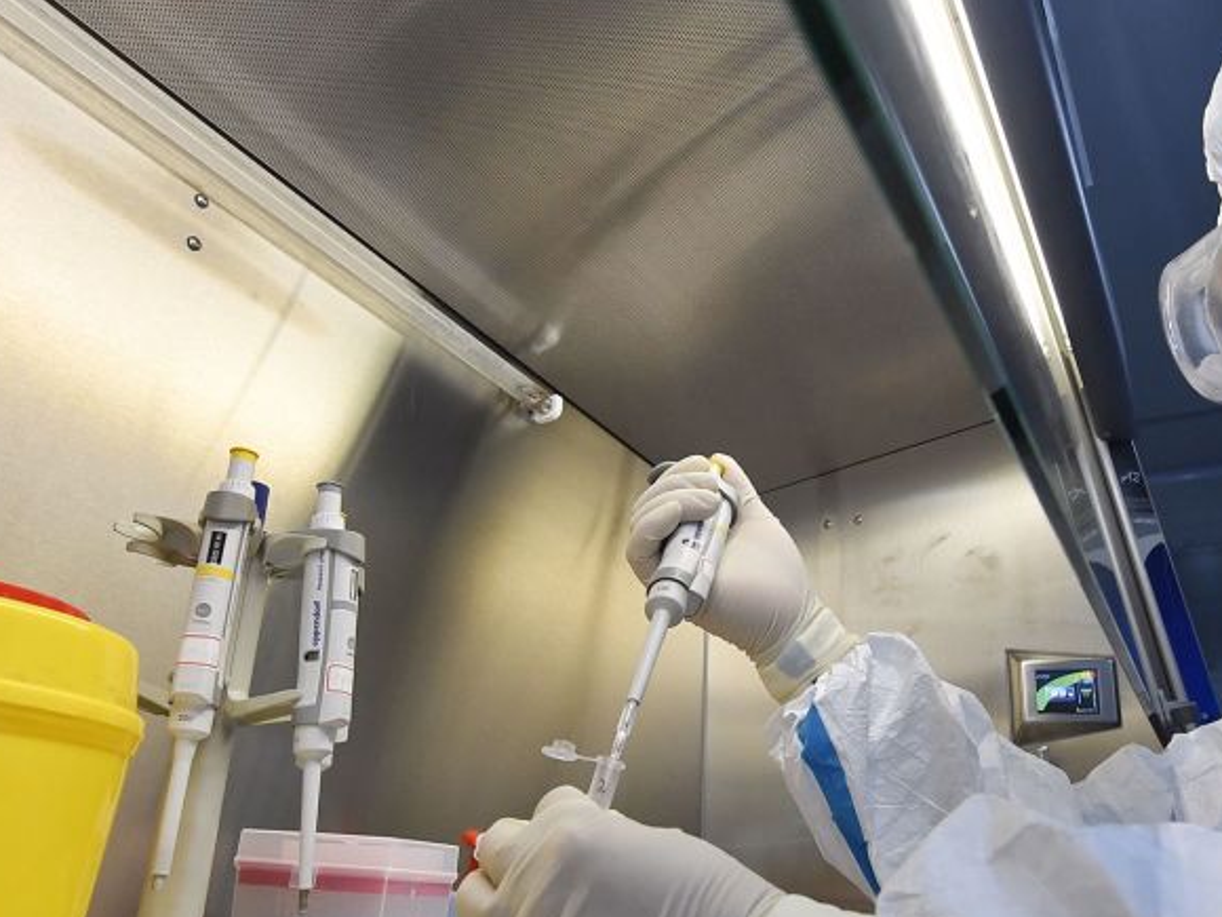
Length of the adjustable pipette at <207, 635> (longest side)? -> I make the adjustable pipette at <207, 635> about 24.8 cm.
